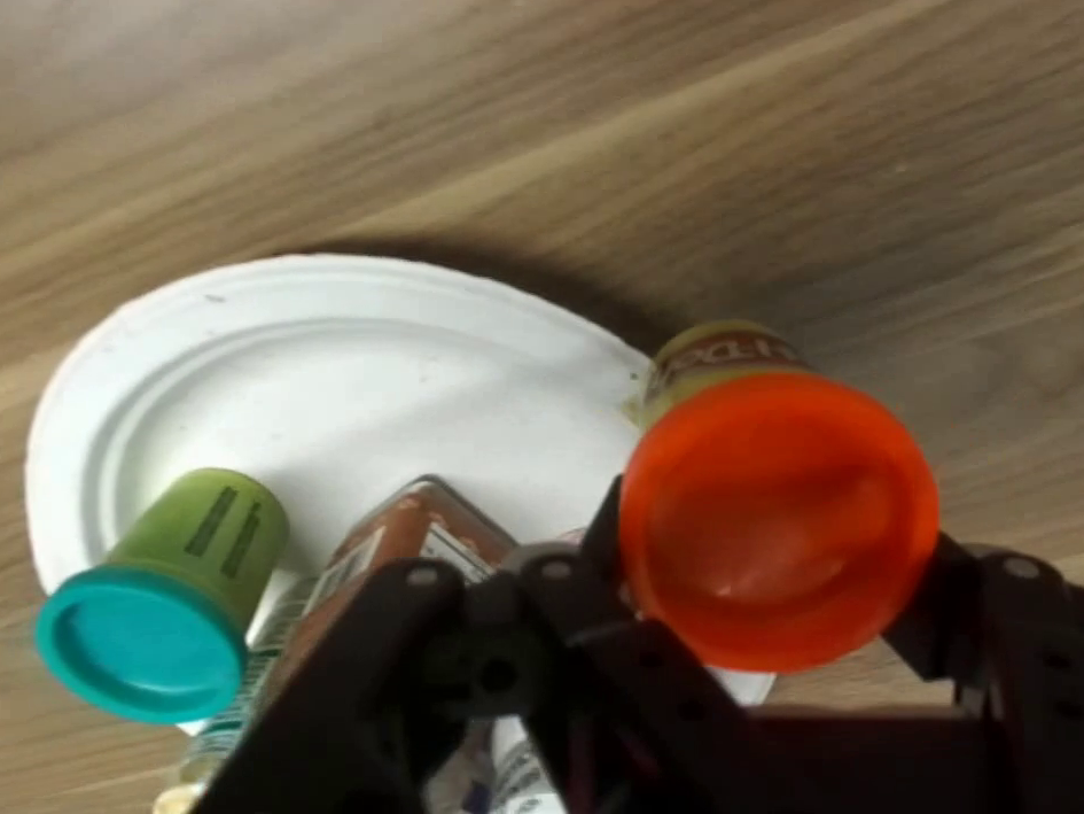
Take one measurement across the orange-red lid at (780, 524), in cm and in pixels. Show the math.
True size ≈ 5.3 cm
Edge pixels: (641, 433), (904, 606)
Apparent size = √((904 - 641)² + (606 - 433)²) = 315 px
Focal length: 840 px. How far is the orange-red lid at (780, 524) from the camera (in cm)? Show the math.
Depth = focal length · true size / apparent size = 840 · 5.3 / 315 = 14.1 cm
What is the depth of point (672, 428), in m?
0.136
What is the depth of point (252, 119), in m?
0.194
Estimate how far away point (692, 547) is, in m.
0.145
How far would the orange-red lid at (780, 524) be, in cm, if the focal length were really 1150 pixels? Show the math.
Depth = focal length · true size / apparent size = 1150 · 5.3 / 315 = 19.3 cm
